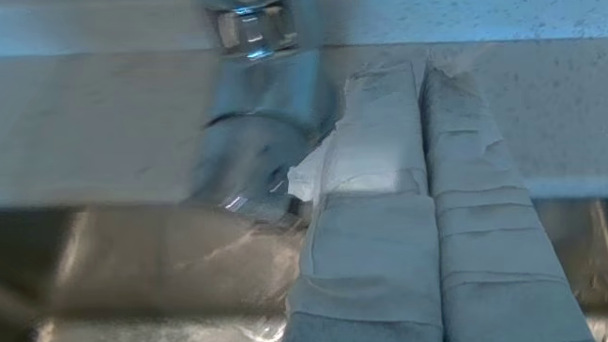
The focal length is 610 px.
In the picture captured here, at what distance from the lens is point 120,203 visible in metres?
0.32

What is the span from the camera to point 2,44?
0.36m

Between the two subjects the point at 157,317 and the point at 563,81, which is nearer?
the point at 563,81

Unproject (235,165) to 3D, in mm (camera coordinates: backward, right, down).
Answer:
(-241, -26, -2)

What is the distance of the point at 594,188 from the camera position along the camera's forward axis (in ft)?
0.95

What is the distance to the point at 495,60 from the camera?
32.1cm

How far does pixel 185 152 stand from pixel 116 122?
0.148ft

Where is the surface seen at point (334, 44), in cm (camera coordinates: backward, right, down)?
(-33.8, 1.7, -7.1)

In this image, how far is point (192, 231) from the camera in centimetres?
36.2

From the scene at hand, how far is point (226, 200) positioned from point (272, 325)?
27.7cm

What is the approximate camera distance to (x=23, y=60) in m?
0.36

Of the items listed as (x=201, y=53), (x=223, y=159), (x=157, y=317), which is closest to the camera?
(x=223, y=159)

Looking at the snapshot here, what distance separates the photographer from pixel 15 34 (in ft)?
1.15

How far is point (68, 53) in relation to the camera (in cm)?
36.1

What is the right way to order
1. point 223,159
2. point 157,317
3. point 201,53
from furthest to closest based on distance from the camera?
point 157,317
point 201,53
point 223,159

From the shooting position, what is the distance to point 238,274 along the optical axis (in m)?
0.42

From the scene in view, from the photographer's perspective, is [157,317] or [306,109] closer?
[306,109]

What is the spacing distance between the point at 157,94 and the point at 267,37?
0.12m

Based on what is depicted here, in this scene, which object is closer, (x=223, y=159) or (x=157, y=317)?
(x=223, y=159)

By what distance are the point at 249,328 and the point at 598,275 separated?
262mm

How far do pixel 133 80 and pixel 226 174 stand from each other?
136 mm

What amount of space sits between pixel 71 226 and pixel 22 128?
0.06 m

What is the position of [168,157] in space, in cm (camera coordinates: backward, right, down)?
(-32.4, -7.0, -0.7)
